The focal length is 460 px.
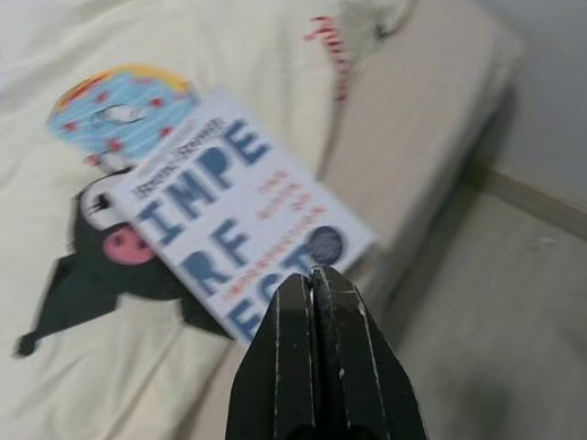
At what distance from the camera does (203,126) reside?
41.8cm

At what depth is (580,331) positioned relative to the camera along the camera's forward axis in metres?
0.830

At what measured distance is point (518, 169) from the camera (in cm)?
85.7

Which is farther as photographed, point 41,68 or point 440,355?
point 440,355

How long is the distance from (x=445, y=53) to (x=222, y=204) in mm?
350

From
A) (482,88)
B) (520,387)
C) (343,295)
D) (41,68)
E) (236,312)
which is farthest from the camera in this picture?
(520,387)

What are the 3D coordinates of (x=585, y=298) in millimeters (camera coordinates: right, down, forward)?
(525, 142, 850)

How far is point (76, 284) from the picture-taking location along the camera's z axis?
36.8cm

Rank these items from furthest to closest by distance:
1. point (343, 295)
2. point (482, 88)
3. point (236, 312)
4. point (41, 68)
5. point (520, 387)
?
1. point (520, 387)
2. point (482, 88)
3. point (41, 68)
4. point (236, 312)
5. point (343, 295)

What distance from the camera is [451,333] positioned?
82.5 centimetres

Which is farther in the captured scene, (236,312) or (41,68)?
(41,68)

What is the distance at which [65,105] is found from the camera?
0.454 metres

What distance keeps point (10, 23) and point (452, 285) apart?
0.768 metres

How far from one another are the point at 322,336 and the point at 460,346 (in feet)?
2.677

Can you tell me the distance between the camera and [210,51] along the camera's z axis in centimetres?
48.7

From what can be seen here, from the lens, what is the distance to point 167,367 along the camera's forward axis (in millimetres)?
358

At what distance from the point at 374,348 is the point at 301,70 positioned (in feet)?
1.467

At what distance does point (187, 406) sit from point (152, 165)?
0.208 metres

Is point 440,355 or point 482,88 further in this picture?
point 440,355

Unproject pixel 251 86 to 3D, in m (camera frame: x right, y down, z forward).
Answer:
(-0.042, -0.134, 0.475)

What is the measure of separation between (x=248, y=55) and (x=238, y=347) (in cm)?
29.2

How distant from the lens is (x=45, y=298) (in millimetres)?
358

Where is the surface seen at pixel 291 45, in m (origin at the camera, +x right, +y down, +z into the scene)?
(-0.002, -0.180, 0.492)
